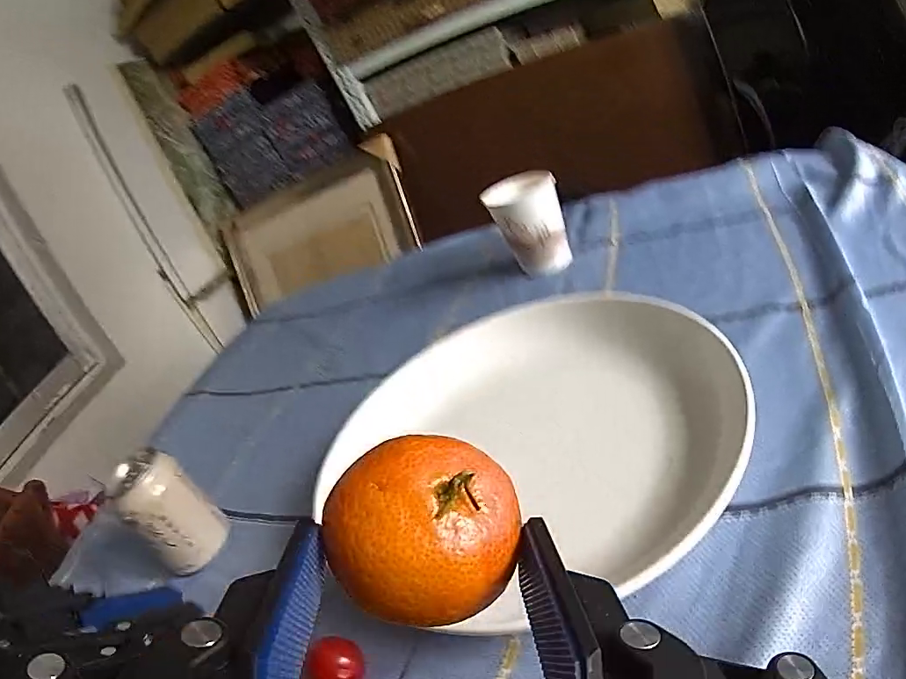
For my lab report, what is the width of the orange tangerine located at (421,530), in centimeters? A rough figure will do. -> I'd put it at 4 centimeters.
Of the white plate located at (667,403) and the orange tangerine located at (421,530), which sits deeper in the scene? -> The white plate lies farther out.
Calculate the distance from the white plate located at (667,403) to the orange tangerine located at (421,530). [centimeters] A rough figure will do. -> I get 24 centimeters.
